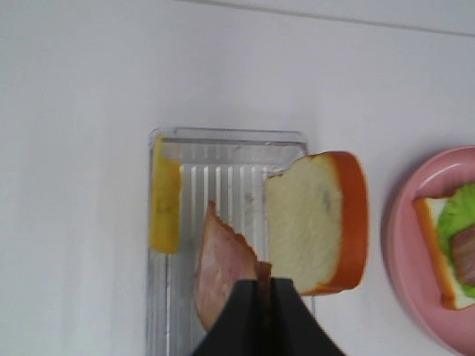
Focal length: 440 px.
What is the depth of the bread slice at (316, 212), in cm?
31.1
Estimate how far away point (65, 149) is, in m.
0.378
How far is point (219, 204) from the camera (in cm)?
40.1
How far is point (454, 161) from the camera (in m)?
0.452
